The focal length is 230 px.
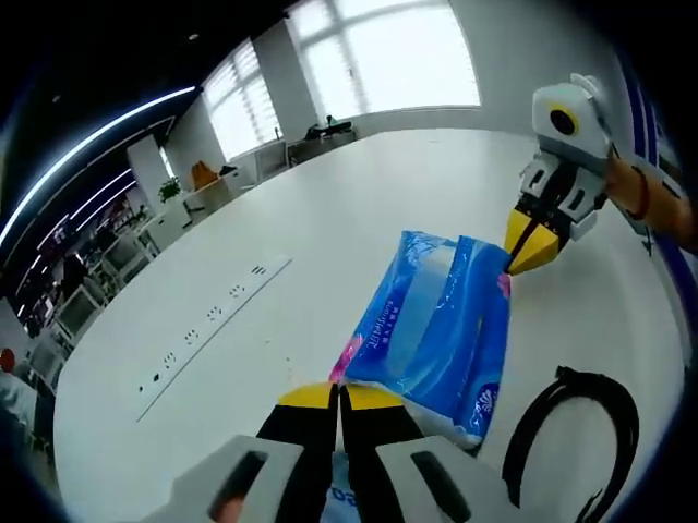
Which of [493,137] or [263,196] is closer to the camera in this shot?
[263,196]

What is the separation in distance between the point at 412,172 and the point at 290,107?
303.1 centimetres

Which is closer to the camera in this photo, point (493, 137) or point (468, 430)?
point (468, 430)

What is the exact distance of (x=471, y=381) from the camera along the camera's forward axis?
0.312ft

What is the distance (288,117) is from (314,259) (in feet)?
10.838

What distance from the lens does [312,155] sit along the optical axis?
2490 millimetres

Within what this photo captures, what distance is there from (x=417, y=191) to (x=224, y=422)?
43.7 centimetres

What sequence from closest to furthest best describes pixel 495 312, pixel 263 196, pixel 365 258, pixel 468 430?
pixel 468 430 < pixel 495 312 < pixel 365 258 < pixel 263 196

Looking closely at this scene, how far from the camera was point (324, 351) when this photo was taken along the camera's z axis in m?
0.179

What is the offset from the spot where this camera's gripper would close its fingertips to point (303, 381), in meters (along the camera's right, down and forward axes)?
(-0.031, 0.029, 0.036)

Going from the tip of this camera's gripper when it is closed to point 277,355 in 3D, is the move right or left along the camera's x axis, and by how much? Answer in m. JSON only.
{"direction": "left", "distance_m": 0.058}

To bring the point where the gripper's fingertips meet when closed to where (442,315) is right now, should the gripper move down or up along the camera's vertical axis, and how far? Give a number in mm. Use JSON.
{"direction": "up", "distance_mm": 31}

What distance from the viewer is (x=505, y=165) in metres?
0.453

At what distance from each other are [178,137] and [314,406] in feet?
21.374

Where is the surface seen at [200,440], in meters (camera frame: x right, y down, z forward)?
(-0.123, 0.136, 0.125)

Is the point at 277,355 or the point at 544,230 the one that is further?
the point at 277,355

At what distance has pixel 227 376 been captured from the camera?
176mm

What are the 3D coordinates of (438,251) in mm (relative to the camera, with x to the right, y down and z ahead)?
(61, -17, 146)

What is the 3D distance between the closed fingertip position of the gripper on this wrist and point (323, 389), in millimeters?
29

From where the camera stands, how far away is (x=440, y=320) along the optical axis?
0.359ft

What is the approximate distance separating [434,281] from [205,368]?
0.724ft

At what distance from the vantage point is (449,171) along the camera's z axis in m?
0.458

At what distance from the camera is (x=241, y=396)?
0.517ft

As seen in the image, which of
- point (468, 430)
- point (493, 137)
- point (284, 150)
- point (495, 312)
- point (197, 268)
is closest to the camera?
point (468, 430)

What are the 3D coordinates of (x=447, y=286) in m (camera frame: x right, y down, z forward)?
(0.057, 0.005, 0.124)

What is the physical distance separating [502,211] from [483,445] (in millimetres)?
309

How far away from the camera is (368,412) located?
0.079m
